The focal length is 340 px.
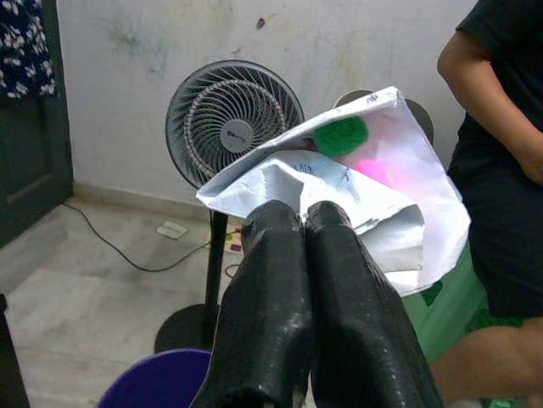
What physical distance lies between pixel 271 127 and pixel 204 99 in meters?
0.127

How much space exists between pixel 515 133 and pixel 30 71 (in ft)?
4.049

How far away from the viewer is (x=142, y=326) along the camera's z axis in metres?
0.956

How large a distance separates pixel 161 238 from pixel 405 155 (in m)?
1.276

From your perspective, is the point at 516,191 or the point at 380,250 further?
the point at 516,191

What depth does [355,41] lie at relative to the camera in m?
1.193

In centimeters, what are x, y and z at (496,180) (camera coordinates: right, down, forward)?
(45.6, -3.8, 68.6)

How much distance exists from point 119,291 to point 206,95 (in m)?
0.736

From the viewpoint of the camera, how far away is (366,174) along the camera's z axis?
0.129 metres

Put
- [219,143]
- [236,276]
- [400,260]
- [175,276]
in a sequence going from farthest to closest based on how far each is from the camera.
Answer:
[175,276] → [219,143] → [400,260] → [236,276]

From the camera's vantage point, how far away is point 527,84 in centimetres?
66.3

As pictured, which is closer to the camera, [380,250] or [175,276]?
[380,250]

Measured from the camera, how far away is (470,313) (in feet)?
2.616

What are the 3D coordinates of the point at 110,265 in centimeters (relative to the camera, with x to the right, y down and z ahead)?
(-52.9, 21.8, 112.9)

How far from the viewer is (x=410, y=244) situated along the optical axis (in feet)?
0.383

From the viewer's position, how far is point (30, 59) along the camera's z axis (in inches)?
38.73

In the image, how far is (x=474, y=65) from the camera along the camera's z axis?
0.686 metres
